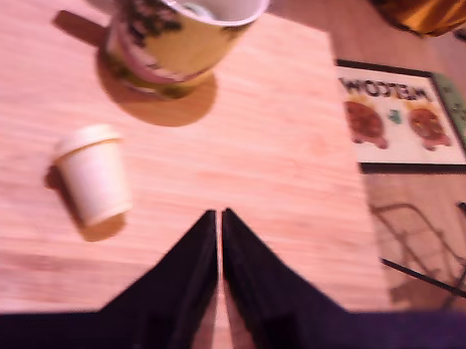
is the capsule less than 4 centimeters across yes
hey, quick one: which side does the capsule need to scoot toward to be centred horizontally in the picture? right
